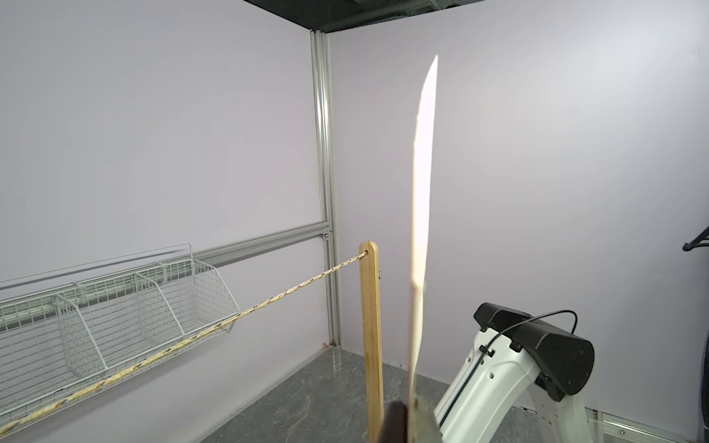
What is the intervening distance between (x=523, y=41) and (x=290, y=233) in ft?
2.429

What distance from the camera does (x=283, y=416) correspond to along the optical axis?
812 mm

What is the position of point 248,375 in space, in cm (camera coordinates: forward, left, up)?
(89.7, 27.1, -38.4)

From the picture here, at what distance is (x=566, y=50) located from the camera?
649 millimetres

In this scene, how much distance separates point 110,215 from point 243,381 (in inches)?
19.08

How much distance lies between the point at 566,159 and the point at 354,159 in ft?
1.895

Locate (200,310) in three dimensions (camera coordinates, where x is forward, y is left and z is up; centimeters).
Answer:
(79.0, 34.0, -19.1)

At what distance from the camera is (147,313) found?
708 mm

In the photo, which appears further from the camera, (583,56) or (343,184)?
(343,184)

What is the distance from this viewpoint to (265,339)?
937mm

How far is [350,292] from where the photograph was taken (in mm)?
1075

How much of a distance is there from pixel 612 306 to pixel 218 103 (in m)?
0.984

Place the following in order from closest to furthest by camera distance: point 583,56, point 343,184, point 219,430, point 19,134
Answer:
1. point 19,134
2. point 583,56
3. point 219,430
4. point 343,184

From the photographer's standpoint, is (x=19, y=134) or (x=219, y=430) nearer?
(x=19, y=134)

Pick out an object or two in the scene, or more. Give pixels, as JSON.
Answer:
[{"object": "string", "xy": [134, 368]}]

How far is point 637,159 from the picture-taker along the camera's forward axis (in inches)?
23.24

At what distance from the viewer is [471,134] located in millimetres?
789

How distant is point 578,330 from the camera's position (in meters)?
0.695
